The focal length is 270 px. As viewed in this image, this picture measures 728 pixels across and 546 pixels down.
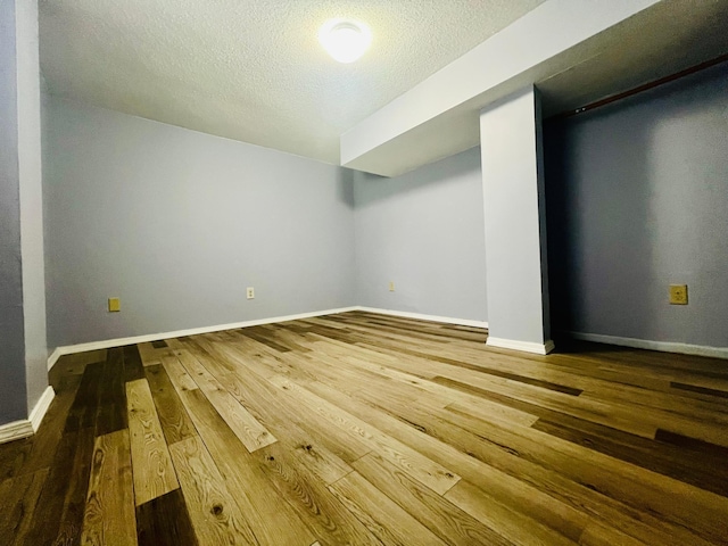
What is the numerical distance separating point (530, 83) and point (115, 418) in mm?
2654

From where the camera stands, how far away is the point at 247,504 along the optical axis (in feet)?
2.01

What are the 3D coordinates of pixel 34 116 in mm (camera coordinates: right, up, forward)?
(-1450, 689, 1170)

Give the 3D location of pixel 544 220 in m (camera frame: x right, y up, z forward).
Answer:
(1.17, 0.34, 1.72)

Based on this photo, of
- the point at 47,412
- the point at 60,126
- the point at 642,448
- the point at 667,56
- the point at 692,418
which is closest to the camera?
the point at 642,448

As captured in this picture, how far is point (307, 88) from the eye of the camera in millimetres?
1954

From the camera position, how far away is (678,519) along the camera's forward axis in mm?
550

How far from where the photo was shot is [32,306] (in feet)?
3.39

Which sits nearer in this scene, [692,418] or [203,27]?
[692,418]

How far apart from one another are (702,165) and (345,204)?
3.05m

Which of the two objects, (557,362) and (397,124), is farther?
(397,124)

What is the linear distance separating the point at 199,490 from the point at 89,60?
2.48m

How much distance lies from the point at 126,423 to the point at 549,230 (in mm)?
2709

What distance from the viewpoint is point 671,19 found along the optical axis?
1.18m

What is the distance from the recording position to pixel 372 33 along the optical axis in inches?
59.6

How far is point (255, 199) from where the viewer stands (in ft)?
9.30

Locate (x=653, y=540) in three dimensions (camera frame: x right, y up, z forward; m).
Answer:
(0.55, -0.51, 0.51)

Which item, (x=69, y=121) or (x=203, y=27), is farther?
(x=69, y=121)

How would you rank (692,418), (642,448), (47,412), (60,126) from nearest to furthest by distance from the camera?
(642,448) < (692,418) < (47,412) < (60,126)

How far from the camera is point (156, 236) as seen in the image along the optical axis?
90.5 inches

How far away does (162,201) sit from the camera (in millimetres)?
2332

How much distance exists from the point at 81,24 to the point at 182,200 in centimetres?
122

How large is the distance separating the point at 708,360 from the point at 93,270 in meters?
4.01
